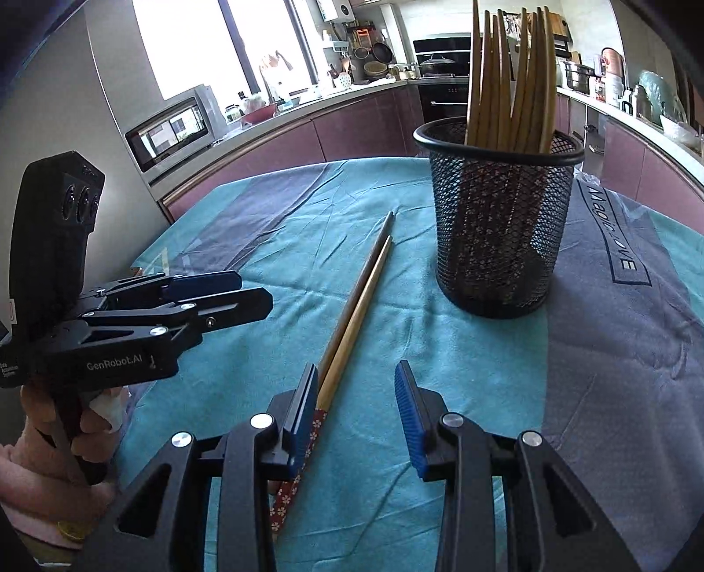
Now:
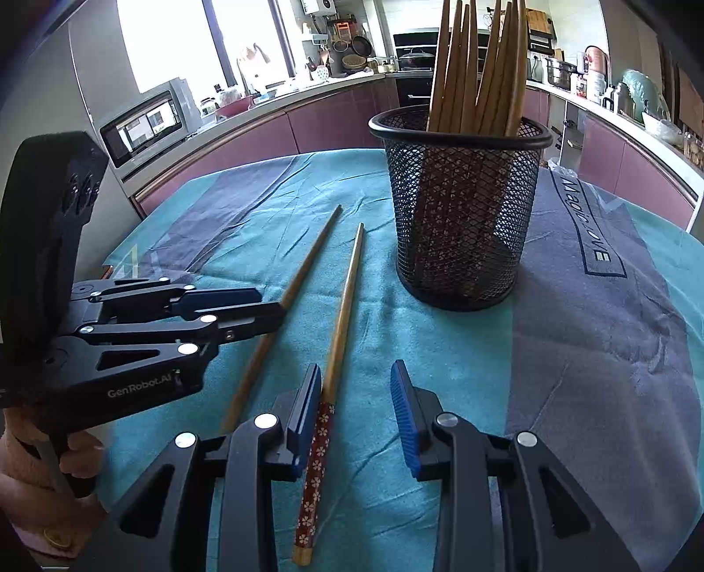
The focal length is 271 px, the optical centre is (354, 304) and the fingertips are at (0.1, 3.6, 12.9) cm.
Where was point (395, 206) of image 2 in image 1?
[437, 216]
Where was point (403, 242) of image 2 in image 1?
[444, 251]
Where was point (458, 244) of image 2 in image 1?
[499, 254]
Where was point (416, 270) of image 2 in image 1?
[457, 278]
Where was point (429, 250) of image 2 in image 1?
[470, 259]
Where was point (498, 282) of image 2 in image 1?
[534, 290]
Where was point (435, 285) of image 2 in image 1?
[476, 294]
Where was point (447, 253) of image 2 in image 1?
[488, 262]
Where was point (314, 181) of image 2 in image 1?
[348, 189]
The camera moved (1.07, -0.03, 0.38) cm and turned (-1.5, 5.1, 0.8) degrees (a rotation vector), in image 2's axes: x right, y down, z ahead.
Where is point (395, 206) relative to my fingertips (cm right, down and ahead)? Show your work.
Same point in image 1: (437, 216)
Lens distortion: too large to triangulate
Depth by eye ≈ 13.4 cm
Right of the camera ≈ 2.2 cm
Down from the camera ≈ -5.2 cm
Offset = (right, down, depth) − fingertips = (2.2, -5.2, 13.4) − (0.1, 3.6, 12.9) = (2.1, -8.8, 0.5) cm
Would the fingertips close on that exact spot? no
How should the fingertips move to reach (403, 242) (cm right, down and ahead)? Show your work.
Same point in image 1: (444, 251)
Lens distortion: too large to triangulate
Depth by eye ≈ 14.6 cm
Right of the camera = (x − centre x) × depth / focal length = (403 − 354) × 14.6 / 271 = 2.6 cm
Down from the camera = (y − centre y) × depth / focal length = (242 − 304) × 14.6 / 271 = -3.3 cm
Offset = (right, down, depth) − fingertips = (2.6, -3.3, 14.6) − (0.1, 3.6, 12.9) = (2.5, -6.9, 1.7) cm
Would the fingertips close on that exact spot? no
